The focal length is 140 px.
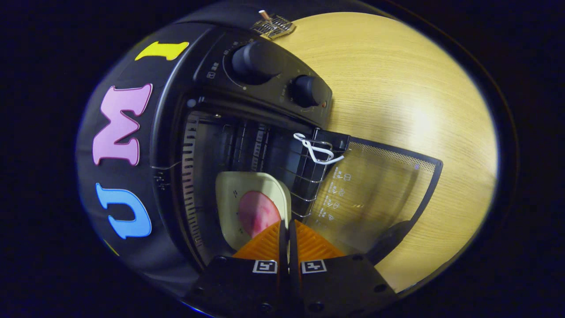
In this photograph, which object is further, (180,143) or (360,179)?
(360,179)

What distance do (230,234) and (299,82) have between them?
0.263 m

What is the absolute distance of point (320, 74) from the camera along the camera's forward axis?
7.76 inches

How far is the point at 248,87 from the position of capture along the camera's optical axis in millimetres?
84

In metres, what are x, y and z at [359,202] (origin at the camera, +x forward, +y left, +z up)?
(0.173, -0.100, -0.059)

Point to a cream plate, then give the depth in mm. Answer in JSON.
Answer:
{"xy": [229, 198], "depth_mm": 205}

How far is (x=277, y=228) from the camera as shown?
0.415ft

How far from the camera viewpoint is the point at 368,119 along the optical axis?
16.2cm

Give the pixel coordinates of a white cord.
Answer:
(315, 152)

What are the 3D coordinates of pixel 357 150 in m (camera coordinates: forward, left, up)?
(0.174, -0.094, 0.021)

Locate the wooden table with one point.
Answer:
(397, 88)

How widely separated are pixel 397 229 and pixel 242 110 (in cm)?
23.6

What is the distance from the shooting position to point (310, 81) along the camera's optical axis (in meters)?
0.110

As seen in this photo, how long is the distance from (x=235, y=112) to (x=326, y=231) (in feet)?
0.729

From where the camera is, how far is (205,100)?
69 mm

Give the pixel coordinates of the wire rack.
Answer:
(304,176)

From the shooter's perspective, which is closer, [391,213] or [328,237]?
[391,213]

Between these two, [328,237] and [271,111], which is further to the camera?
[328,237]

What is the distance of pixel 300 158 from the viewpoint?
0.187m

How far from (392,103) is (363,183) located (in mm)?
134

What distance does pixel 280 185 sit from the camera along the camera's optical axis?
5.69 inches
